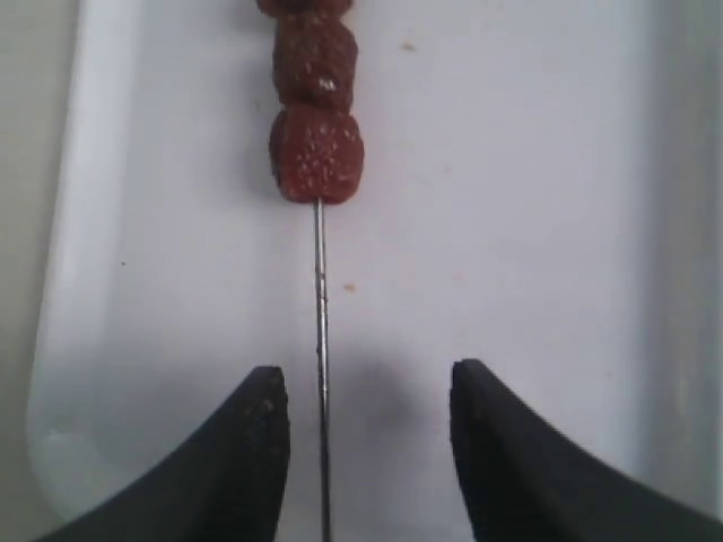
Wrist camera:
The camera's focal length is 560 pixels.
How much lateral travel brings the tool tip in line with the tray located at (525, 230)? (in meters)
0.039 right

How far left or right should I steer the arm to line up with the thin metal skewer? (in meters)
0.012 left

Is the thin metal skewer still farther away than 0.08 m along the line the tool tip is pointing?
No

Report the tray's offset above or below the gripper's aim line in the end effector's frame. (in meters)
0.030 up

distance from camera to the tray? (in meters) Digits only.
0.137

